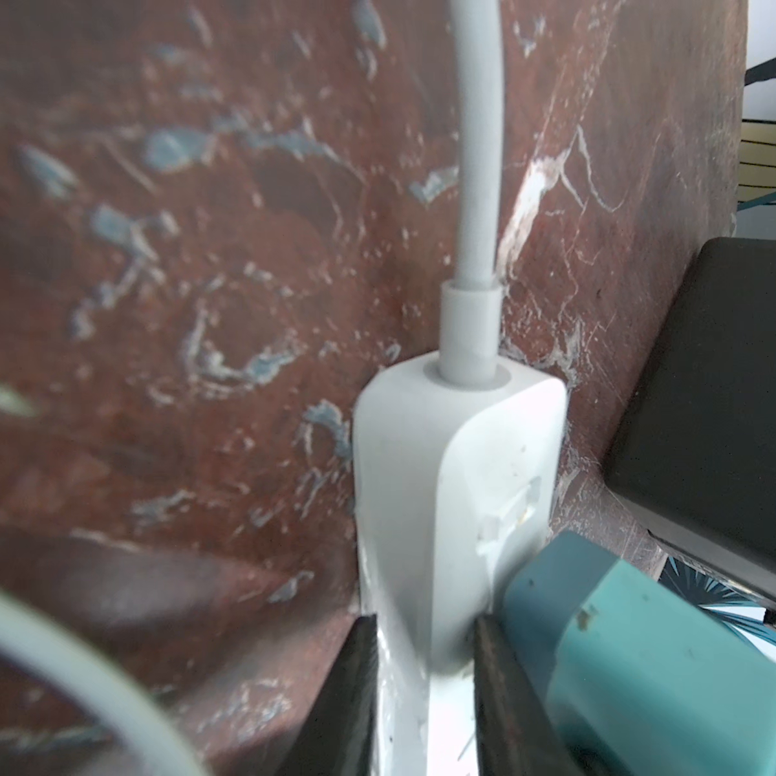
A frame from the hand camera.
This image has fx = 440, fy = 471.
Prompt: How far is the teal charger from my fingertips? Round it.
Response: 5 cm from the fingertips.

